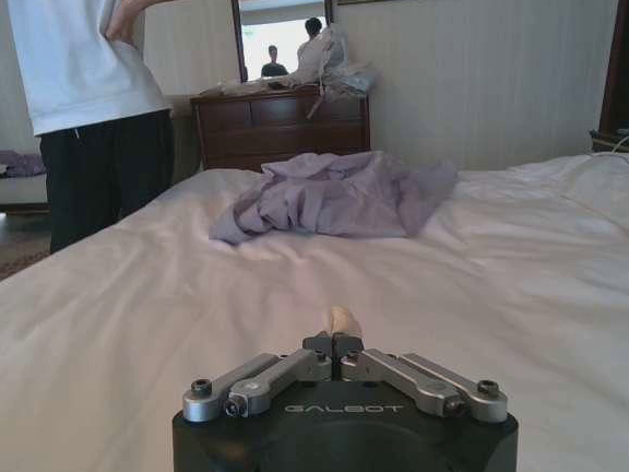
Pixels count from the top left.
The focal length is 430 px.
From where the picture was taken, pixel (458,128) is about 3094 mm away.
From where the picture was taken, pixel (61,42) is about 1041 mm away.
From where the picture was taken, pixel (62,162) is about 1111 mm away.
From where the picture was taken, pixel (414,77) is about 3021 mm away.
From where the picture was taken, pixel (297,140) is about 2794 mm away.
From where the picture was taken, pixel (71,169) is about 1117 mm away.
